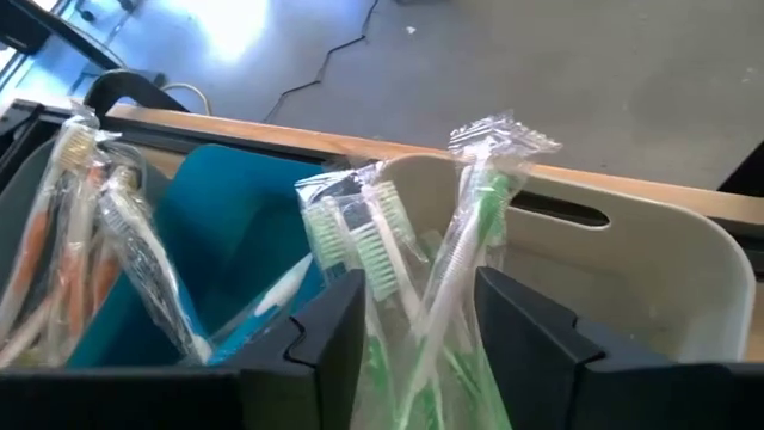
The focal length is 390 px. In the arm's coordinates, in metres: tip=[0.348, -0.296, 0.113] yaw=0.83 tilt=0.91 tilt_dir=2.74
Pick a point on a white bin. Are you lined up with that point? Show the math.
White bin: pixel (651, 272)
Going straight down, the gripper lands at: (450, 302)
Gap right in the picture ≈ 0.073 m
Gap up in the picture ≈ 0.019 m
Picture right, in the arm's axes = (cos(yaw), sin(yaw)) = (cos(0.83), sin(0.83)) = (0.675, 0.738)
Picture up, in the arm's axes = (-sin(yaw), cos(yaw)) = (-0.738, 0.675)
Move = gap right × picture right + gap up × picture up = 0.073 × (0.675, 0.738) + 0.019 × (-0.738, 0.675) = (0.035, 0.067) m
New position = tip + move = (0.348, -0.296) + (0.035, 0.067) = (0.383, -0.229) m
Distance to move = √(0.035² + 0.067²) = 0.076 m
Lined up (within 0.02 m)? 0.076 ≥ 0.02, so no
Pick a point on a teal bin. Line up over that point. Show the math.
Teal bin: pixel (227, 214)
Going straight down, the gripper lands at: (450, 302)
Gap right in the picture ≈ -0.172 m
Gap up in the picture ≈ 0.093 m
Picture right, in the arm's axes = (cos(yaw), sin(yaw)) = (cos(0.83), sin(0.83)) = (0.675, 0.738)
Picture up, in the arm's axes = (-sin(yaw), cos(yaw)) = (-0.738, 0.675)
Move = gap right × picture right + gap up × picture up = -0.172 × (0.675, 0.738) + 0.093 × (-0.738, 0.675) = (-0.185, -0.064) m
New position = tip + move = (0.348, -0.296) + (-0.185, -0.064) = (0.163, -0.360) m
Distance to move = √((-0.185)² + (-0.064)²) = 0.196 m
Lined up to begin with (within 0.02 m)? 0.196 ≥ 0.02, so no
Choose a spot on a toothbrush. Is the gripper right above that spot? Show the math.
Toothbrush: pixel (147, 264)
Going straight down, the gripper lands at: (450, 302)
Gap right in the picture ≈ -0.180 m
Gap up in the picture ≈ 0.041 m
Picture right, in the arm's axes = (cos(yaw), sin(yaw)) = (cos(0.83), sin(0.83)) = (0.675, 0.738)
Picture up, in the arm's axes = (-sin(yaw), cos(yaw)) = (-0.738, 0.675)
Move = gap right × picture right + gap up × picture up = -0.180 × (0.675, 0.738) + 0.041 × (-0.738, 0.675) = (-0.152, -0.105) m
New position = tip + move = (0.348, -0.296) + (-0.152, -0.105) = (0.196, -0.401) m
Distance to move = √((-0.152)² + (-0.105)²) = 0.185 m
Lined up (within 0.02 m)? 0.185 ≥ 0.02, so no
